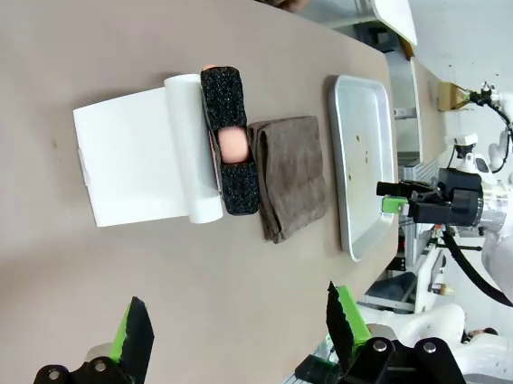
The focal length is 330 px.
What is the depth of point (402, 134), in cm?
300.7
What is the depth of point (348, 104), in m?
0.614
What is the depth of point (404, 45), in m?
3.014
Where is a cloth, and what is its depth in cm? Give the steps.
Location: (287, 151)
Opposite edges: (281, 119), (297, 230)
Span in the image = √((297 - 281)² + (230 - 119)²) = 112 px
Actual span ≈ 16.2 cm
Depth = focal length · actual span / span in the image = 330 · 16.2 / 112 = 47.7 cm
